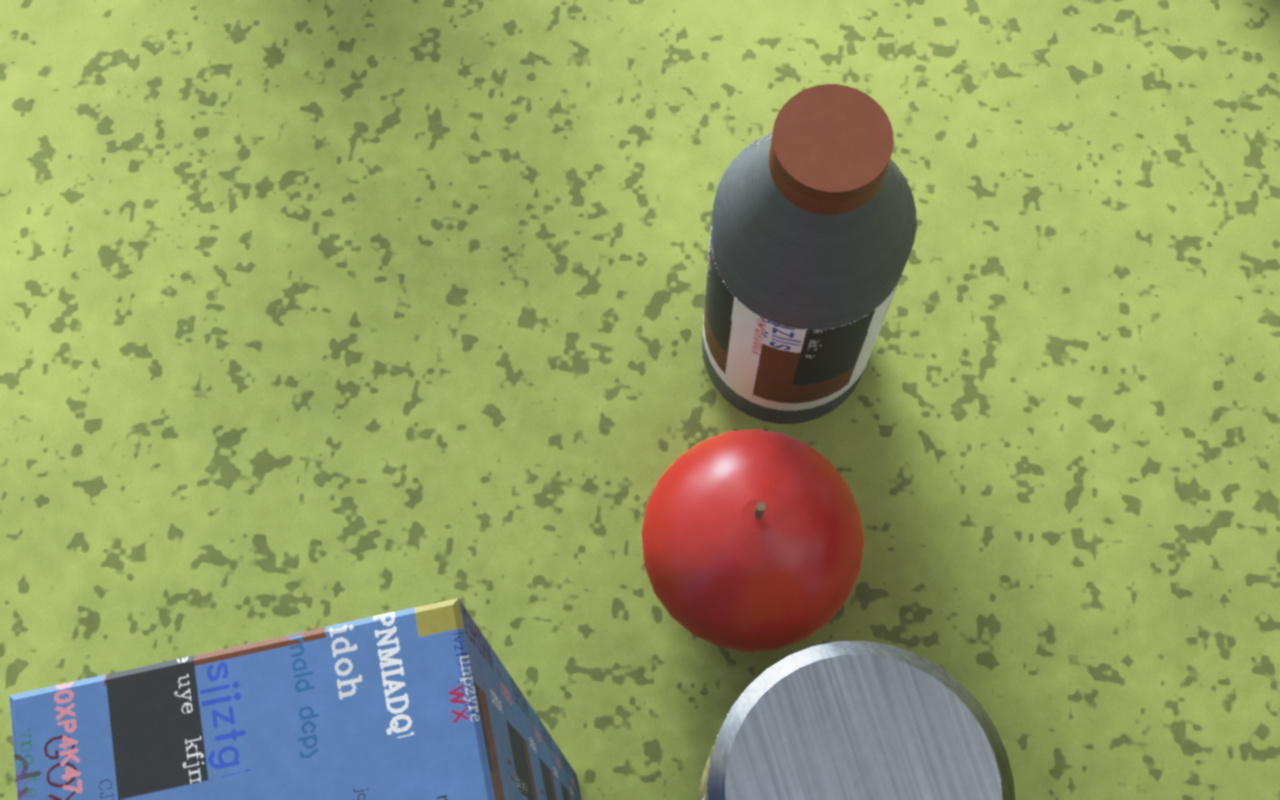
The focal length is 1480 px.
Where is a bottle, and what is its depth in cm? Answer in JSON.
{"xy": [805, 256], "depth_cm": 38.7}
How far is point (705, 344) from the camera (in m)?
0.486
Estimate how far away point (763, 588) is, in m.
0.421
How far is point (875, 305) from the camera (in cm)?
41.2
